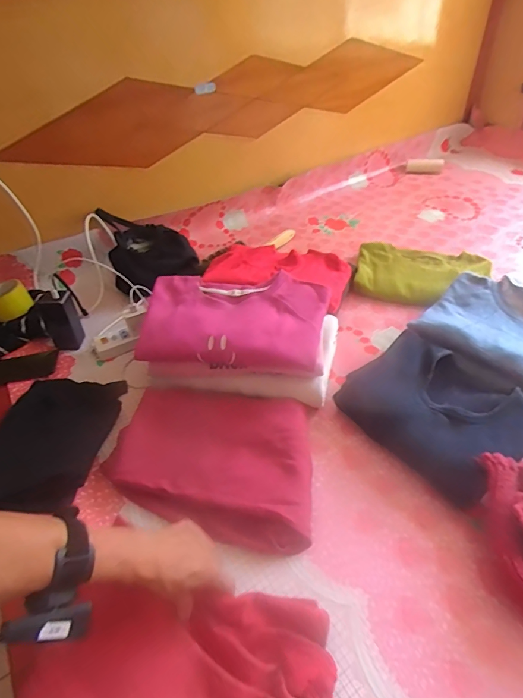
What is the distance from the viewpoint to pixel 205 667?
1.436ft

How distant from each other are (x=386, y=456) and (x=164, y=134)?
3.060 feet

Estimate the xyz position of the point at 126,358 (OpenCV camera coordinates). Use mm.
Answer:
(-296, 21, 876)

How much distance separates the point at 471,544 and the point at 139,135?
1102 millimetres

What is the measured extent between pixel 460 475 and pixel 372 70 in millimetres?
1289

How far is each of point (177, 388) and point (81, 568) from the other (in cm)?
40.3

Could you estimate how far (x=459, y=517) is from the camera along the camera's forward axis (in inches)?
23.30

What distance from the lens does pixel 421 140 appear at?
163.0 centimetres

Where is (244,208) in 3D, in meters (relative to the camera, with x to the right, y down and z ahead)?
(-0.054, -0.449, 1.285)

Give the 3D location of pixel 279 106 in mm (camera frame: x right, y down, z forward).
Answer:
(52, -714, 1180)

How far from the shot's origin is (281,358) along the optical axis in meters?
0.69

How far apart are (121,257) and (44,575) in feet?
2.69

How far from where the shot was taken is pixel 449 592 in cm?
52.1

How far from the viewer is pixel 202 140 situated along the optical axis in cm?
110.8

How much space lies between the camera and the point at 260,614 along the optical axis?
0.48m

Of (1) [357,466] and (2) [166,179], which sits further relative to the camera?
(2) [166,179]

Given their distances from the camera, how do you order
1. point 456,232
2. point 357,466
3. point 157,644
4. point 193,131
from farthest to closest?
point 456,232, point 193,131, point 357,466, point 157,644

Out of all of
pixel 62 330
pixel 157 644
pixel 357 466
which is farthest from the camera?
pixel 62 330

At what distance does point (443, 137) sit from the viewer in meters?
1.68

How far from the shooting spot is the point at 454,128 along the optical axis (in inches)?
65.96

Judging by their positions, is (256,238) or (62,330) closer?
(62,330)

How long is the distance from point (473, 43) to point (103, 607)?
6.544 ft
